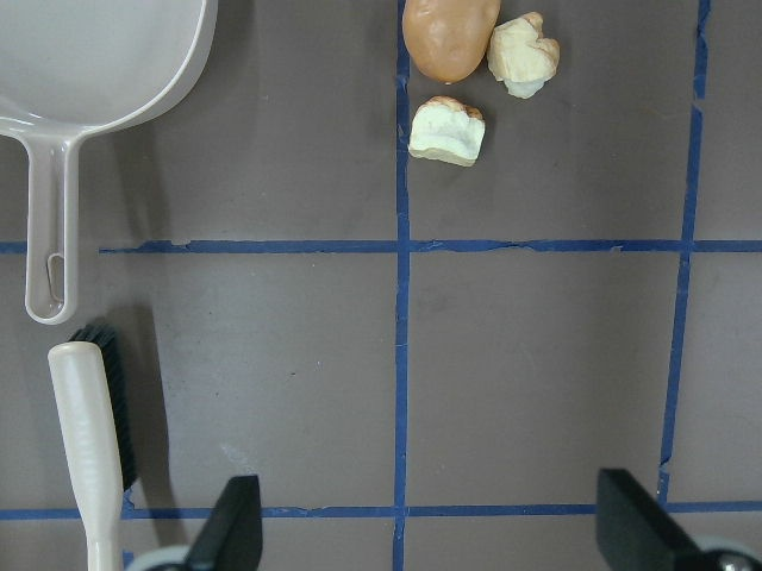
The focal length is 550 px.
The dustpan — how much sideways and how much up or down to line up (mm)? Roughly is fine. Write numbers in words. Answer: Left: two hundred forty-one millimetres, then up: one hundred ninety-six millimetres.
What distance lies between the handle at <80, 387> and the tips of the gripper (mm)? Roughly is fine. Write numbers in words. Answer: Three hundred fifty millimetres.
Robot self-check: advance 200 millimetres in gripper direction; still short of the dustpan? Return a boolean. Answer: True
